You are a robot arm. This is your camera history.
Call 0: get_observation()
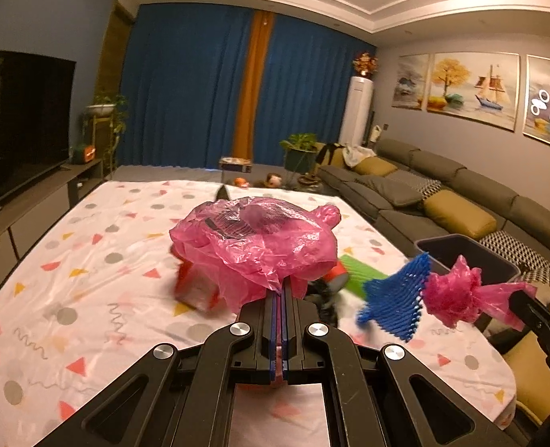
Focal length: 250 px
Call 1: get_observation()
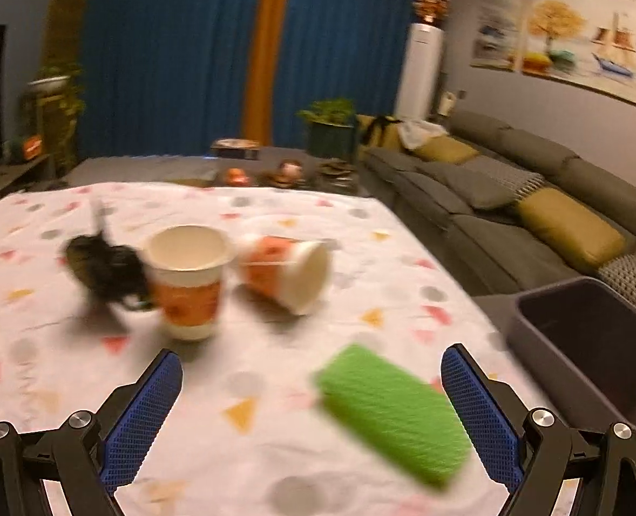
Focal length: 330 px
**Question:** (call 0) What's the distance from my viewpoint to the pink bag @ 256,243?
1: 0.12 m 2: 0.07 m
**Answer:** 1

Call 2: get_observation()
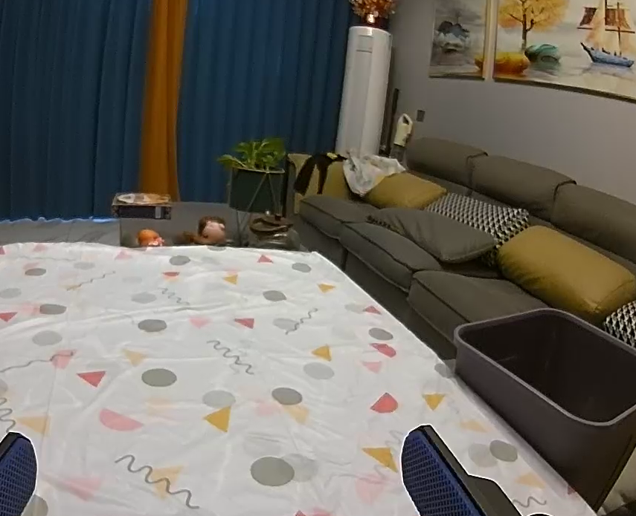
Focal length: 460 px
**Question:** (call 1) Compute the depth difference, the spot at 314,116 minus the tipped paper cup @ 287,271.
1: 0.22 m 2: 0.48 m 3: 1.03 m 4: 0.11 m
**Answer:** 3

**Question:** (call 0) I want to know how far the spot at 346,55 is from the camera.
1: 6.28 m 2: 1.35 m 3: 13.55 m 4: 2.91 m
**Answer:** 4

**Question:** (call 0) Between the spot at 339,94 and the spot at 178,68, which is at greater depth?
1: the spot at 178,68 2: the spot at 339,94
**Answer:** 2

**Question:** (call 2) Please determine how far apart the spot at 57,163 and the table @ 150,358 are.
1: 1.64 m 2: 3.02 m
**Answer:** 2

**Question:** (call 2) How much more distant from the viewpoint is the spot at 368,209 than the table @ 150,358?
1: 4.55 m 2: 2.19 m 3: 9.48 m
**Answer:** 2

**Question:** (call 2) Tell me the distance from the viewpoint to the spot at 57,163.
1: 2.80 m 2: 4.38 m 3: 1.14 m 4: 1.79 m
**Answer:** 1

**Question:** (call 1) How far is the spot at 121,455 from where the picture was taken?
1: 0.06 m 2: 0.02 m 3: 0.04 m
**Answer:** 1

